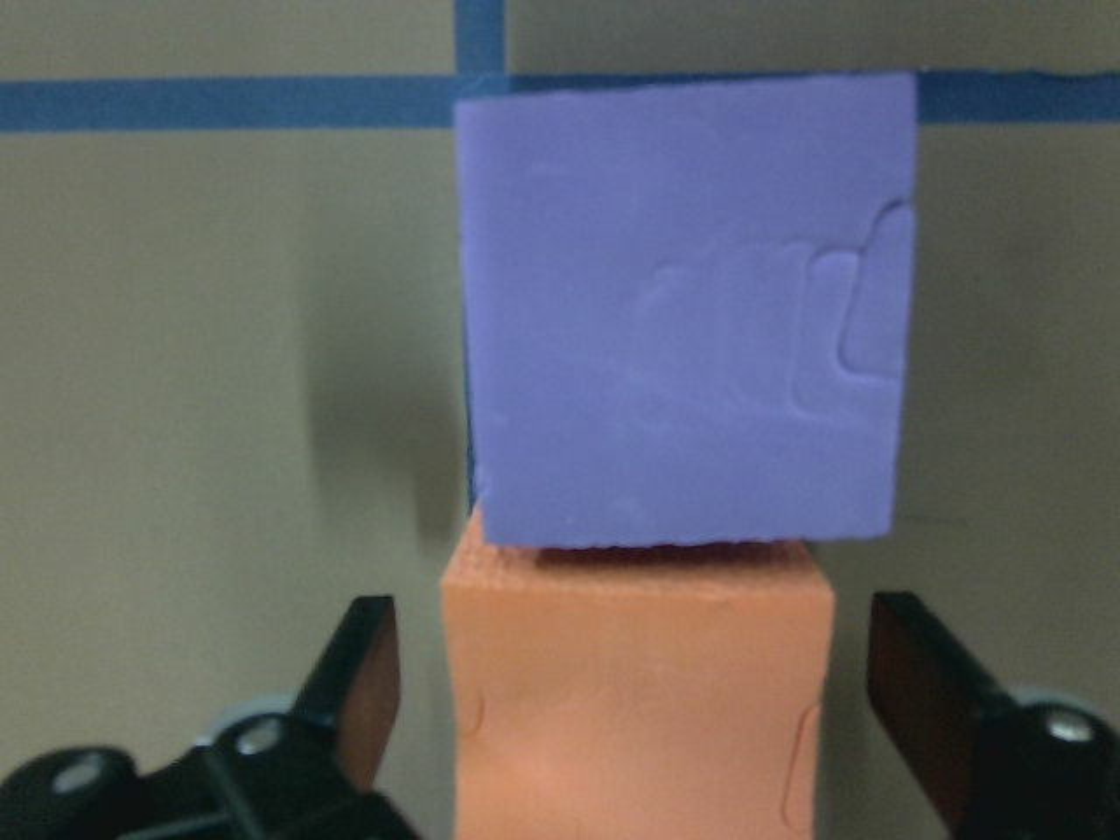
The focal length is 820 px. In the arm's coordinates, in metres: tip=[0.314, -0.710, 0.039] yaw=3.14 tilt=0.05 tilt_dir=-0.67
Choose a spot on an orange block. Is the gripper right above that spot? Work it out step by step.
Orange block: pixel (639, 700)
Where the gripper would land: (633, 615)
Offset right in the image ≈ 0.001 m
Offset up in the image ≈ 0.001 m
Image right, in the arm's axes = (cos(yaw), sin(yaw)) = (cos(3.14), sin(3.14)) = (-1.000, 0.002)
Image up, in the arm's axes = (-sin(yaw), cos(yaw)) = (-0.002, -1.000)
Move = offset right × image right + offset up × image up = 0.001 × (-1.000, 0.002) + 0.001 × (-0.002, -1.000) = (-0.001, -0.001) m
Goal = tip + move = (0.314, -0.710) + (-0.001, -0.001) = (0.313, -0.711) m
Length of the move = √((-0.001)² + (-0.001)²) = 0.001 m
Lined up (within 0.02 m)? 0.001 < 0.02, so yes
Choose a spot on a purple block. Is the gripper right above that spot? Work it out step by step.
Purple block: pixel (692, 315)
Where the gripper would land: (633, 615)
Offset right in the image ≈ 0.008 m
Offset up in the image ≈ 0.060 m
Image right, in the arm's axes = (cos(yaw), sin(yaw)) = (cos(3.14), sin(3.14)) = (-1.000, 0.002)
Image up, in the arm's axes = (-sin(yaw), cos(yaw)) = (-0.002, -1.000)
Move = offset right × image right + offset up × image up = 0.008 × (-1.000, 0.002) + 0.060 × (-0.002, -1.000) = (-0.008, -0.060) m
Goal = tip + move = (0.314, -0.710) + (-0.008, -0.060) = (0.306, -0.770) m
Length of the move = √((-0.008)² + (-0.060)²) = 0.061 m
Lined up (within 0.02 m)? 0.061 ≥ 0.02, so no
